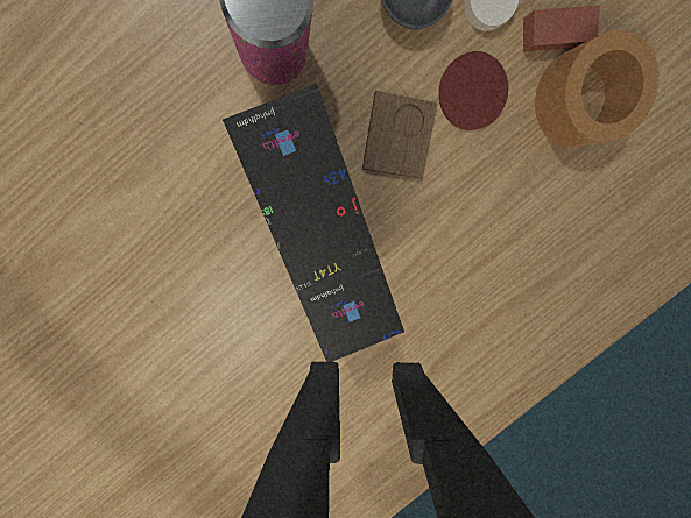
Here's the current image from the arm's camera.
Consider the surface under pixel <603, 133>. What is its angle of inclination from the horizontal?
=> 0 degrees
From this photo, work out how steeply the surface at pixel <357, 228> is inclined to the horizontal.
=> 0 degrees
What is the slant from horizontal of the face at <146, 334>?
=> 0 degrees
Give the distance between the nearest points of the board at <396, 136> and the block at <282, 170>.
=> 2 inches
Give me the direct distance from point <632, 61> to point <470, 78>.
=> 7 inches
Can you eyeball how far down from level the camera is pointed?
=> 75 degrees
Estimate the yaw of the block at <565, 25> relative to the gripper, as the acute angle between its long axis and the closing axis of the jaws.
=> 7 degrees
